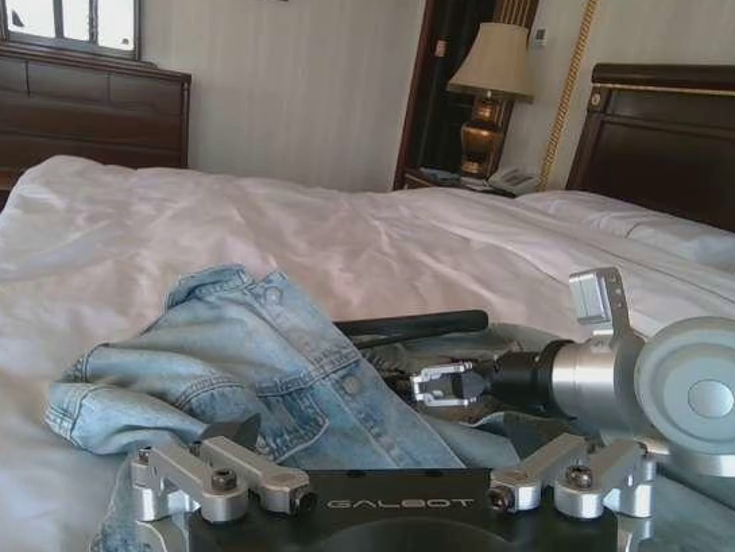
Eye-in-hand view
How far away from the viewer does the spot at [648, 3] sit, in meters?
2.06 meters
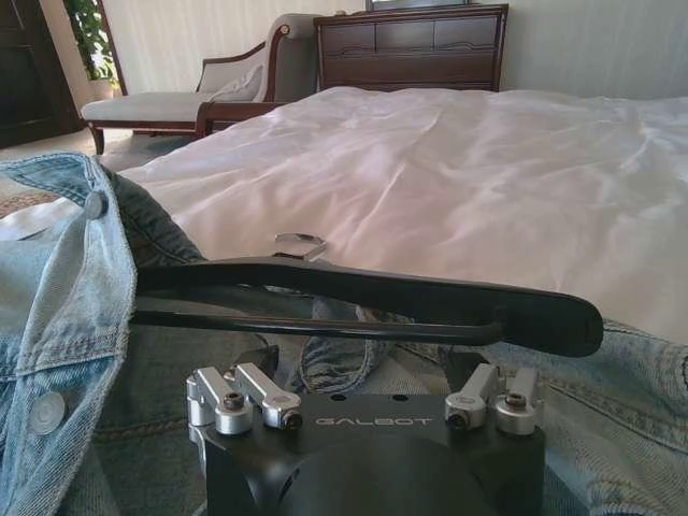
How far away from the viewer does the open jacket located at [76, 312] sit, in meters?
0.20 meters
